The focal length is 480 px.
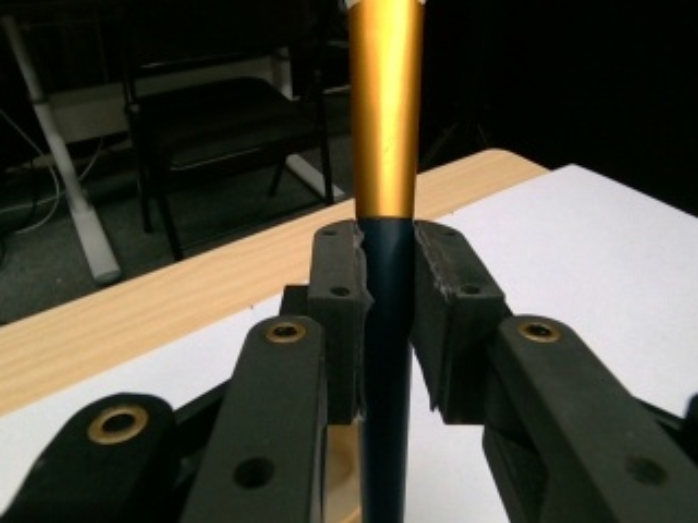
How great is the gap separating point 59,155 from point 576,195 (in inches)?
54.27

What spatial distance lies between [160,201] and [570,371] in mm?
1104

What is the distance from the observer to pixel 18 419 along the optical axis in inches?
10.50

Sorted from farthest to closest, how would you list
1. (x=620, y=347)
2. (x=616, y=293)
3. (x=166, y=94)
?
1. (x=166, y=94)
2. (x=616, y=293)
3. (x=620, y=347)

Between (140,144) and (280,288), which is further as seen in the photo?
(140,144)

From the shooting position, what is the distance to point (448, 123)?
55.36 inches

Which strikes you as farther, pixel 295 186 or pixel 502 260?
pixel 295 186

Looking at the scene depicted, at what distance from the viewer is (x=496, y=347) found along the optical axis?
2.90 inches

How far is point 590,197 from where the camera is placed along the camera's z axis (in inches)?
18.37

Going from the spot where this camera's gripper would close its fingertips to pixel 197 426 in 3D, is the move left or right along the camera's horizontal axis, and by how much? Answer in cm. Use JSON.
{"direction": "left", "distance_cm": 3.2}

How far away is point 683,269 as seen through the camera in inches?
15.10

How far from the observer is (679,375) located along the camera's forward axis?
0.985ft

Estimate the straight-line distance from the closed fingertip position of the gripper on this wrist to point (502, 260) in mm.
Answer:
295

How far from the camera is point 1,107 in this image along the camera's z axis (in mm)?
1321

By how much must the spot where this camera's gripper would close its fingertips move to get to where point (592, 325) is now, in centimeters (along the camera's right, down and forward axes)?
(16.2, 3.8, 21.9)

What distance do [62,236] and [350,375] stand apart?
164.0cm

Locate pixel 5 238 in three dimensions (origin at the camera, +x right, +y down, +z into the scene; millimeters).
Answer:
(-1046, -70, 1441)

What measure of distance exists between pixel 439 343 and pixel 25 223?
174.1 centimetres

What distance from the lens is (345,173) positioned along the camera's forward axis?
1738 mm

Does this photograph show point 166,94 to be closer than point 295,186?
Yes

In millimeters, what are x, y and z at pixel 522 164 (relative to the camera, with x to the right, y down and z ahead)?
(203, -114, 552)

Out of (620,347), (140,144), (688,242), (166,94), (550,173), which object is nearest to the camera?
(620,347)

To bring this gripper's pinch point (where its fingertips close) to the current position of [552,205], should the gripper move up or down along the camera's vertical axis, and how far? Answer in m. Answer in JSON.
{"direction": "up", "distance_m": 0.061}

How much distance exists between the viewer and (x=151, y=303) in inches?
14.39

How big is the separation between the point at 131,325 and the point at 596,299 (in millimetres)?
346

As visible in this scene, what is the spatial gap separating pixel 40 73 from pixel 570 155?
4.437 ft

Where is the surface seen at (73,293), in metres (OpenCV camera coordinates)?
(-0.740, 0.085, 1.271)
